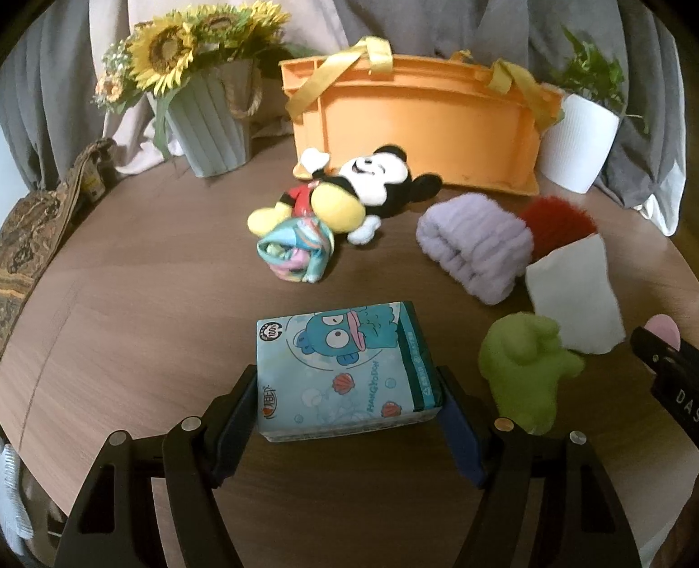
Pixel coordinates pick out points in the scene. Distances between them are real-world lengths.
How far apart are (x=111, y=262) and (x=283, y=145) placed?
313 mm

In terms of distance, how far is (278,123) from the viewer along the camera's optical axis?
1.454ft

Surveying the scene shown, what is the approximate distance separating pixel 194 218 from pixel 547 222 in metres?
0.33

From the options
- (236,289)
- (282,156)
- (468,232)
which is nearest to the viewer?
(468,232)

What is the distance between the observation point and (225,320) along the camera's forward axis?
172 millimetres

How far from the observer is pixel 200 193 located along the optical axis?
1.032ft

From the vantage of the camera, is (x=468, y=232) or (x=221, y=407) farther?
(x=468, y=232)

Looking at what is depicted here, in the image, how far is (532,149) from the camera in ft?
0.75

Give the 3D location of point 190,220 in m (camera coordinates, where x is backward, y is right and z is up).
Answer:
(-0.266, -0.175, 0.072)

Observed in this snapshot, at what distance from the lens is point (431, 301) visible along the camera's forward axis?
17.6 centimetres

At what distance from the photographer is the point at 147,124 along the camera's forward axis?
437 millimetres

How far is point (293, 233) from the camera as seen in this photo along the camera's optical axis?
6.49 inches

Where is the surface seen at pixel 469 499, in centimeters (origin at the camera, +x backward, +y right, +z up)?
(-9.3, 5.8, -10.1)

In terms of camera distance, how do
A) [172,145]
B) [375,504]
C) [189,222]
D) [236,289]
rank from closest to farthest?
[375,504] < [236,289] < [189,222] < [172,145]

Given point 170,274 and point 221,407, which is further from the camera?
point 170,274

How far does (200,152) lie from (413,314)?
36.1cm

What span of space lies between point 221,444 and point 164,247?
24.4 cm

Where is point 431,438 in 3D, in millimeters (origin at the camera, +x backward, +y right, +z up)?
(-117, 40, -75)

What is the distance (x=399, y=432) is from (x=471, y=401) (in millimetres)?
53

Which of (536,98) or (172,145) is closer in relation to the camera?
(536,98)

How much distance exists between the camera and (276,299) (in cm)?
18.3

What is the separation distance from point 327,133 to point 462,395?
0.855 ft

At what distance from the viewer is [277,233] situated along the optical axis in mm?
164
